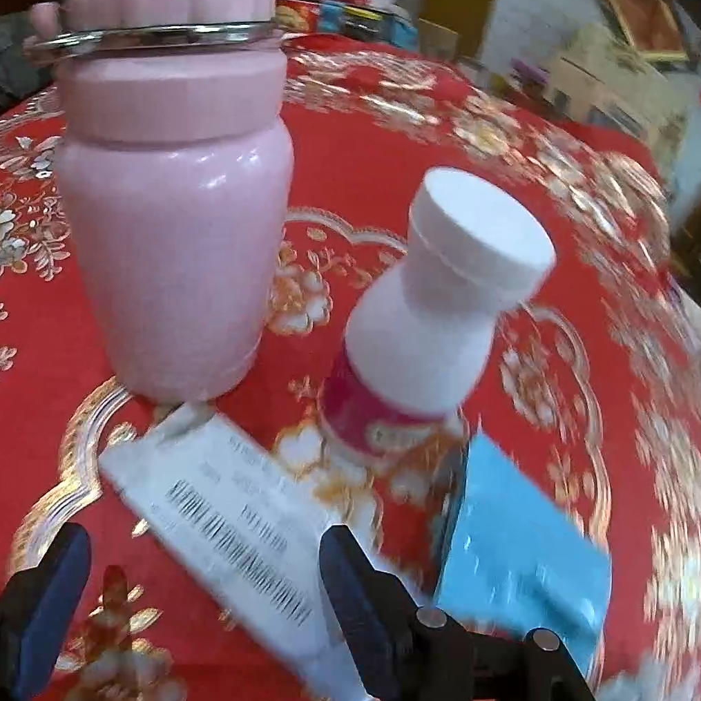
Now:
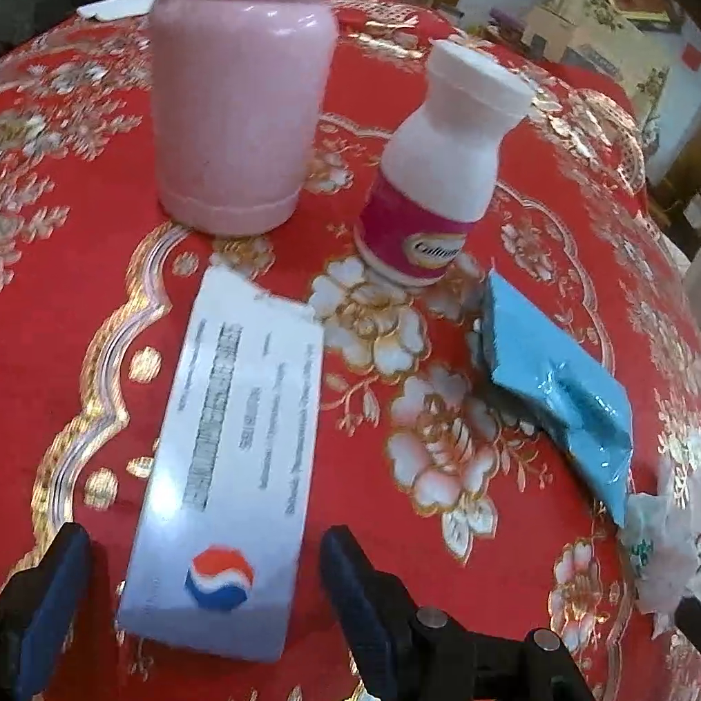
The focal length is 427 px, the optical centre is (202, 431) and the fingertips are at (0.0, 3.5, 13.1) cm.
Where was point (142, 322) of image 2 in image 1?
[71, 508]
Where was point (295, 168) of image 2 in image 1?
[248, 328]
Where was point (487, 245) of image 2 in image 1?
[480, 389]
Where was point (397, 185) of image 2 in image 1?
[356, 363]
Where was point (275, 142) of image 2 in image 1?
[217, 306]
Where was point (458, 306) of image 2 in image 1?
[428, 481]
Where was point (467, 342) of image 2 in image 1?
[429, 529]
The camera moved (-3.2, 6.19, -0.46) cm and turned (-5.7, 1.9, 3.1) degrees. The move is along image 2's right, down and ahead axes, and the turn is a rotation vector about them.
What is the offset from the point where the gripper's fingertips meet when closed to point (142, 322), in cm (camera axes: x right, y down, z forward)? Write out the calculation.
Same point in image 1: (71, 508)
Lens distortion: small
With the camera's turn undone = (71, 508) rotated by (5.7, -1.9, -3.1) degrees = (60, 473)
Disparity in y = 473 - 322 = 151 px
Pixels from centre = 473 - 431 = 42 px
Depth = (focal length · move down - pixels from centre · move ahead) / disparity = (427 · 6.19 - 42 · (-0.46)) / 151 = (2643.13 - (-19.32)) / 151 = 2662.45 / 151 = 17.6 cm
Right of the camera ≈ -2.6 cm
Down from the camera ≈ -4.6 cm
From the fingertips = (right, down, depth) - fingertips = (-2.6, -4.6, 17.6) - (0.0, 3.5, 13.1) = (-2.6, -8.1, 4.5) cm
Would closing now pinch that exact spot? no
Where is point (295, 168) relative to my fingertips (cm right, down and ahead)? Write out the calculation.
Same point in image 1: (248, 328)
Lens distortion: too large to triangulate
Depth by eye ≈ 15.6 cm
Right of the camera ≈ 4.0 cm
Down from the camera ≈ -11.3 cm
From the fingertips = (right, down, depth) - fingertips = (4.0, -11.3, 15.6) - (0.0, 3.5, 13.1) = (4.0, -14.8, 2.5) cm
Would closing now pinch that exact spot? no
